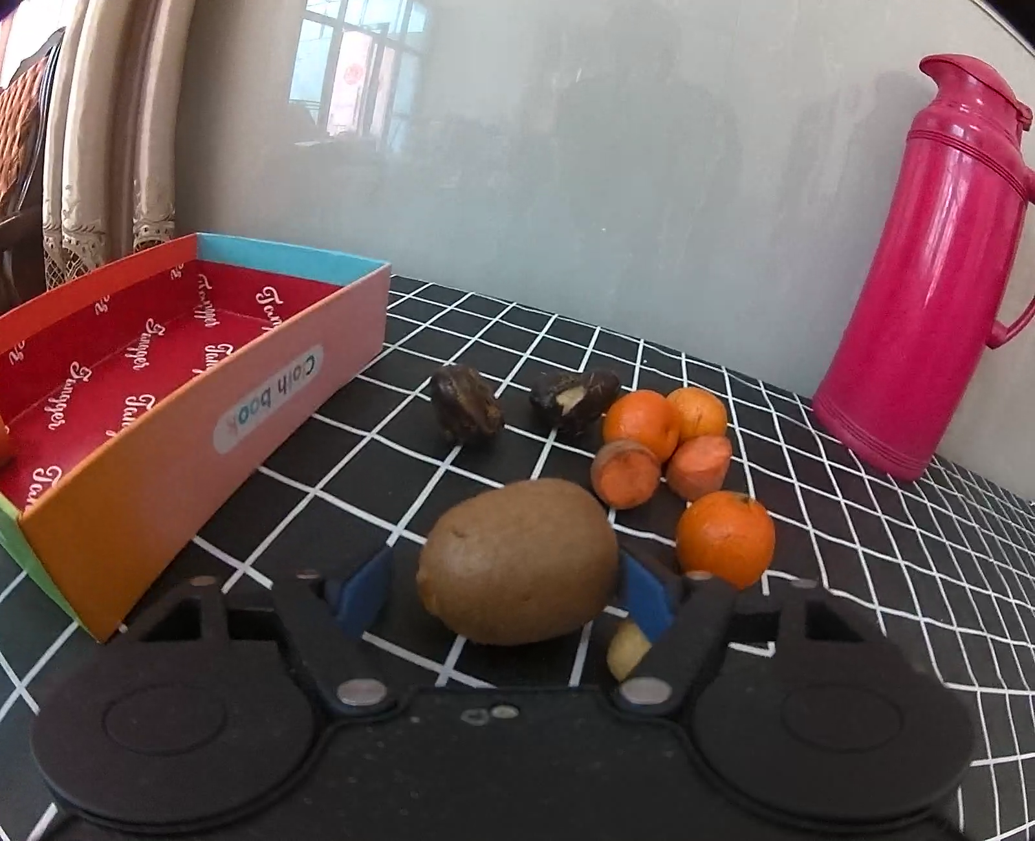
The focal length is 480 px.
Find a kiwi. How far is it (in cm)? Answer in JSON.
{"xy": [517, 561], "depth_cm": 12.4}
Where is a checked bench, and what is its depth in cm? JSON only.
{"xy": [841, 550], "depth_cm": 21.6}
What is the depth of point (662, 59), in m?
0.307
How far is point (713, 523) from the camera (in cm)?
17.2
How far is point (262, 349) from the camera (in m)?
0.162
